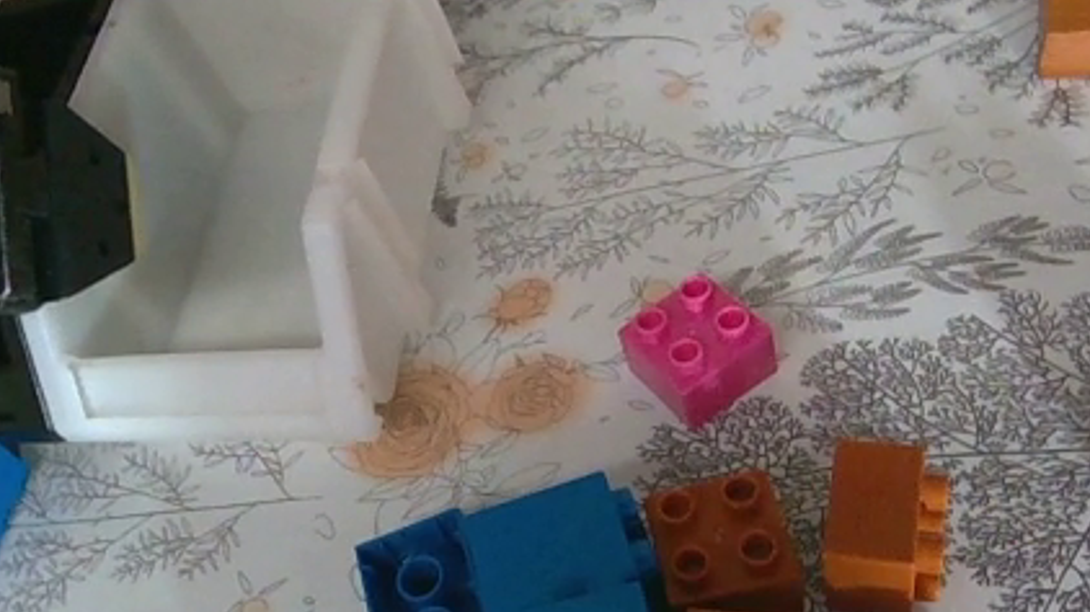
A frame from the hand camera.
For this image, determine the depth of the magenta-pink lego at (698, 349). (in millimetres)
About 278 mm
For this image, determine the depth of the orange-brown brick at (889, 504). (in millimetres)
About 227 mm
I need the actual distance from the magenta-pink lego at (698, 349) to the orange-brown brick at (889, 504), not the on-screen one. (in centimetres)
About 6.9 cm
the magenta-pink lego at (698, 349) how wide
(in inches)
About 1.4 in
